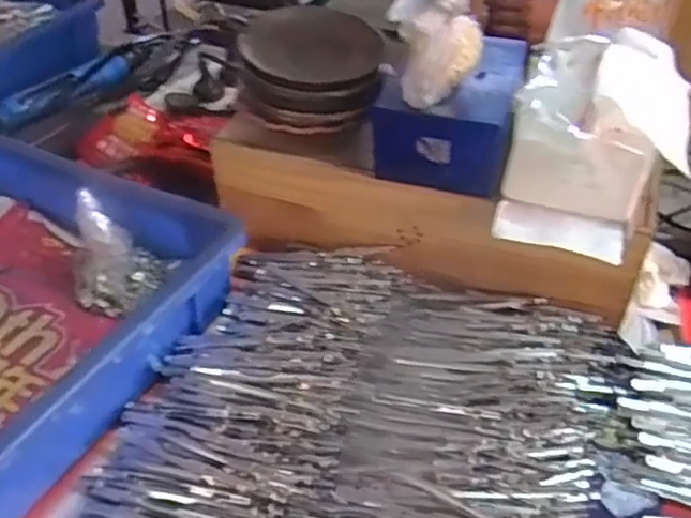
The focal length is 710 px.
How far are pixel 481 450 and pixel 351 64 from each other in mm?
315

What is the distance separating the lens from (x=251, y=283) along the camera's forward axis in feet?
1.773

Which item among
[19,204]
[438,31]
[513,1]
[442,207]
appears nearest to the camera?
[438,31]

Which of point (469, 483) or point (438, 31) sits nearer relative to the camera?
point (469, 483)

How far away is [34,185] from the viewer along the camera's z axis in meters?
0.657

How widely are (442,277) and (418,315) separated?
0.047 meters

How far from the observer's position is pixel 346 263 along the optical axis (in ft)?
1.844

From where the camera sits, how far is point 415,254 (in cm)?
56.1

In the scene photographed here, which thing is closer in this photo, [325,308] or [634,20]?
[325,308]

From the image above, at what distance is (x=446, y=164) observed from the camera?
498 mm

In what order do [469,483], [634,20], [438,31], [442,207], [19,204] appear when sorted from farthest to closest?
[634,20] > [19,204] > [442,207] > [438,31] > [469,483]

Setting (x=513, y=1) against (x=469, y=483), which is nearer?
(x=469, y=483)

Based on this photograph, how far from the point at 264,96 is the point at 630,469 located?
0.372m

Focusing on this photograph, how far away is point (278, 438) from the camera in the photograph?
0.437 metres

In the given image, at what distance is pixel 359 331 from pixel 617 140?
0.212 m

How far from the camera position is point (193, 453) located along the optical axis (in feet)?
1.425

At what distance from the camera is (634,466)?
17.60 inches

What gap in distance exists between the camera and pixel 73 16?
2.755ft

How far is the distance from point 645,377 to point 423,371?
0.157 metres

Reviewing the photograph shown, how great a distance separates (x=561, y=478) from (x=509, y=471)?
0.042m

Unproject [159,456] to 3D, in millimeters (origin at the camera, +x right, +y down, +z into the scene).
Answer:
(-115, 122, 437)

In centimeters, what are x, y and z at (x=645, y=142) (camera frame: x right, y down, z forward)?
(18.8, -7.3, 44.4)

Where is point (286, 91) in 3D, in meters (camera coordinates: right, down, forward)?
(-0.046, -0.131, 0.554)
